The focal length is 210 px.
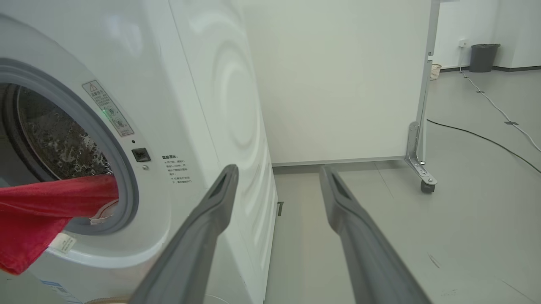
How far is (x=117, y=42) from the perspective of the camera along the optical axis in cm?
21.6

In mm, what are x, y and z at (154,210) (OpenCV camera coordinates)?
(-199, 75, 359)

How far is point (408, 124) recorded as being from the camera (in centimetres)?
84.0

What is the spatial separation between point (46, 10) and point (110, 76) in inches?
3.69

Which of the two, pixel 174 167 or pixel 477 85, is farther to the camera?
pixel 477 85

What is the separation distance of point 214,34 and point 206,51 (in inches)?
2.57

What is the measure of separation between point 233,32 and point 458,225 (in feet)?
2.891

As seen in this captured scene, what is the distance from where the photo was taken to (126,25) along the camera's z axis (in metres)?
0.208

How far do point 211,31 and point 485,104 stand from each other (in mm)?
2074

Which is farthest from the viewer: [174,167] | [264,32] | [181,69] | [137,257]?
[264,32]

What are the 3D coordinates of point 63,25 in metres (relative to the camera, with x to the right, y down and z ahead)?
(-0.225, -0.156, 0.213)

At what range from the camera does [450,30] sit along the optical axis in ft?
7.888

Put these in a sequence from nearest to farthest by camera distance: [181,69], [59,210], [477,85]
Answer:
[181,69] < [59,210] < [477,85]

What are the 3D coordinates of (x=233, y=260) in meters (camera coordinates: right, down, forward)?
(-0.064, 0.171, 0.380)

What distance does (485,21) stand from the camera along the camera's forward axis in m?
2.280

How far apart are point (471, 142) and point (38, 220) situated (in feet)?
5.466

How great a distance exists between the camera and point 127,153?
0.305 metres

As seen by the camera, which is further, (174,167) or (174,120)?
(174,167)

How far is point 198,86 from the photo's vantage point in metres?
0.288

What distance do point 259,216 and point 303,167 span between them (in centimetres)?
61.2

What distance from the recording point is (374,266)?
5.8 centimetres

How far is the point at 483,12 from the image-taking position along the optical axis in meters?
2.242
